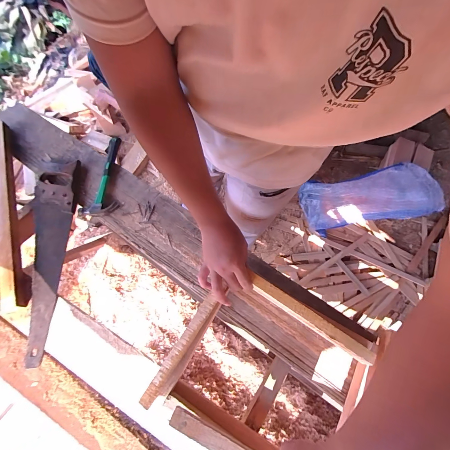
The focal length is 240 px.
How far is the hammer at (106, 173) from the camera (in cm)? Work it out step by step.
Opposite edges: (121, 141), (90, 215)
True size across the line of sight ~ 22.7 cm
Size in the image = sqrt((121 - 90)**2 + (215 - 141)**2) = 80 px
Distance = focal length * true size / size in the image = 240 * 22.7 / 80 = 68.1 cm
